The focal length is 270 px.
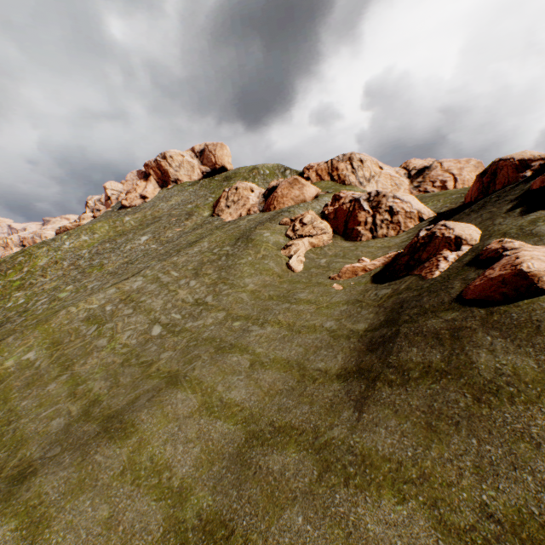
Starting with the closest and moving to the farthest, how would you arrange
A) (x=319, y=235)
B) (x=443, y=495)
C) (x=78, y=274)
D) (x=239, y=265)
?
1. (x=443, y=495)
2. (x=239, y=265)
3. (x=319, y=235)
4. (x=78, y=274)

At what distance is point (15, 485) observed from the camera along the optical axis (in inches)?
388

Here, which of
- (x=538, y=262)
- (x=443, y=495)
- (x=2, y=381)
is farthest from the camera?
(x=2, y=381)

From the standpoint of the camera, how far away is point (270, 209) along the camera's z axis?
1689 inches

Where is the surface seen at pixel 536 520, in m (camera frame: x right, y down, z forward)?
(5.01, 4.71, 5.17)

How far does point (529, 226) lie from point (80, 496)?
21.1 metres

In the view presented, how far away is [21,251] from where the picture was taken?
160ft

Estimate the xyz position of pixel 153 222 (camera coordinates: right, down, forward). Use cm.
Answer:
(-2449, -1027, 5619)

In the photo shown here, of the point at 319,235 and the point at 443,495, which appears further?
the point at 319,235

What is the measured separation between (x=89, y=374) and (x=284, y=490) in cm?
1546

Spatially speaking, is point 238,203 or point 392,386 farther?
point 238,203

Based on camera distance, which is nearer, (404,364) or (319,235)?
(404,364)

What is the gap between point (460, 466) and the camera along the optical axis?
6305mm

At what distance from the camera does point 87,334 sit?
70.9ft

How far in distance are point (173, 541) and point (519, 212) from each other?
67.5ft

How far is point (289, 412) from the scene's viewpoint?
9922 millimetres

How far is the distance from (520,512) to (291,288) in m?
17.6

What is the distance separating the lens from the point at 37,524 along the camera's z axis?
26.8 ft

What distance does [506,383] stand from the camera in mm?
7270

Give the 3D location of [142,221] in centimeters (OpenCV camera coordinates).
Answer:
(-2828, -1103, 5934)

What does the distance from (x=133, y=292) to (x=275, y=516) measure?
2468 centimetres

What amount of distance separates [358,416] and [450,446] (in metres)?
2.48

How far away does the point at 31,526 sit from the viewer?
8109mm
